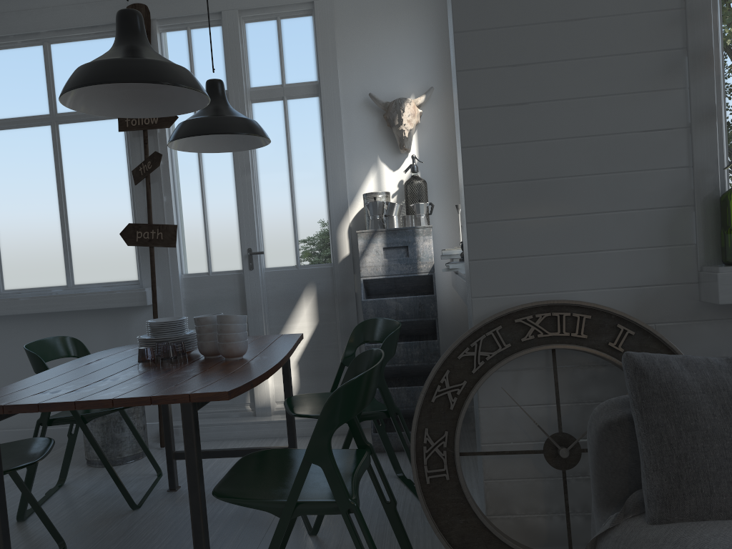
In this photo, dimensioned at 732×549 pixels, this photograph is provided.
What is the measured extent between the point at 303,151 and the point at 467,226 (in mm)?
2743

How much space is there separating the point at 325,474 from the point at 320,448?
0.28 ft

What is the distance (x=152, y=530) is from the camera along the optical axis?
131 inches

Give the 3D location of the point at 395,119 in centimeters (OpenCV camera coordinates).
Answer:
(22, -123, 467)

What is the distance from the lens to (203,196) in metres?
5.04

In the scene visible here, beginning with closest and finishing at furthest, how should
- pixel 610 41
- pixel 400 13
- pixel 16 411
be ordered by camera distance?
1. pixel 16 411
2. pixel 610 41
3. pixel 400 13

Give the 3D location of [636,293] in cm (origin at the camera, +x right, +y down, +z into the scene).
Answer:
(105, 3, 246)

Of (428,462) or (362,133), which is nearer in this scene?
(428,462)

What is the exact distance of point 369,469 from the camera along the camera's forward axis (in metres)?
2.64

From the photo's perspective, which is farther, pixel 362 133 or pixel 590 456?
pixel 362 133

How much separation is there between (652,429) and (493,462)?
79 centimetres

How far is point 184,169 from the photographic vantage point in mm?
5059

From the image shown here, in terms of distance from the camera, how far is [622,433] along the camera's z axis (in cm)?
200

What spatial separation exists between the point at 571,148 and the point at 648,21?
1.79 feet

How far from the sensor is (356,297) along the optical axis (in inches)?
194

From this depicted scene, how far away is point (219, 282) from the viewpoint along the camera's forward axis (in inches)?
200

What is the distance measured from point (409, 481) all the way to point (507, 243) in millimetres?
1834

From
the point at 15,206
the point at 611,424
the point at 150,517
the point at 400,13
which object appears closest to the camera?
the point at 611,424

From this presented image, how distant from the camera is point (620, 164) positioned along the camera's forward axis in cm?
244

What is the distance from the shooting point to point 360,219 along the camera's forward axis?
193 inches

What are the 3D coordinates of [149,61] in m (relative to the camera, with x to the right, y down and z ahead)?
(-0.91, -0.94, 2.67)

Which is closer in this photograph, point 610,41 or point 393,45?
point 610,41

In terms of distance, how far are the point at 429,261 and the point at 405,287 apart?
282mm
